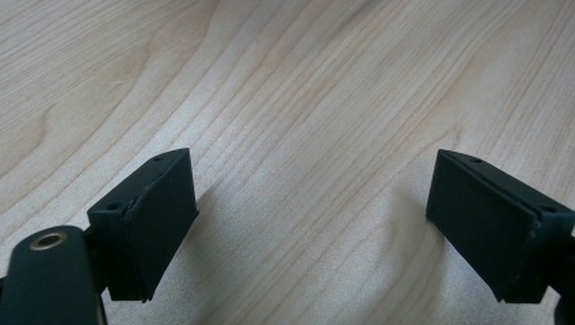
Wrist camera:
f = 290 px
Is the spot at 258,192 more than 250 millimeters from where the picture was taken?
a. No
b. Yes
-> a
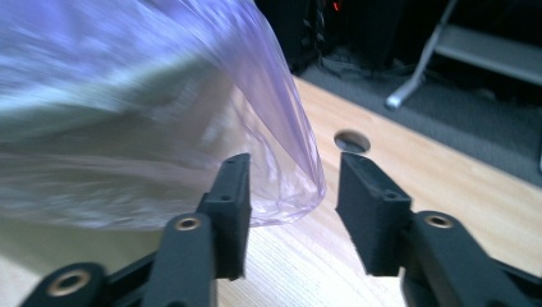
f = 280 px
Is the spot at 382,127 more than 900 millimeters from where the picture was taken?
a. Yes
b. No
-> b
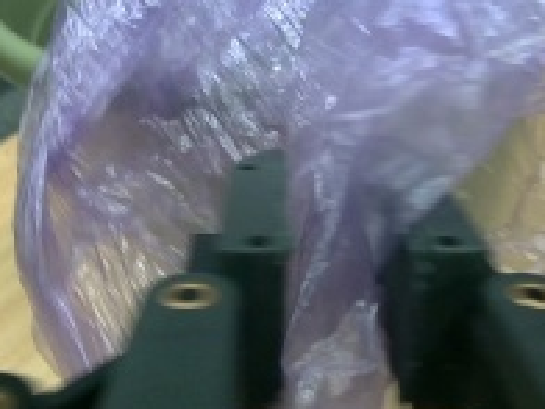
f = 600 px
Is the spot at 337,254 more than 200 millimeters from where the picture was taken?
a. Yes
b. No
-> b
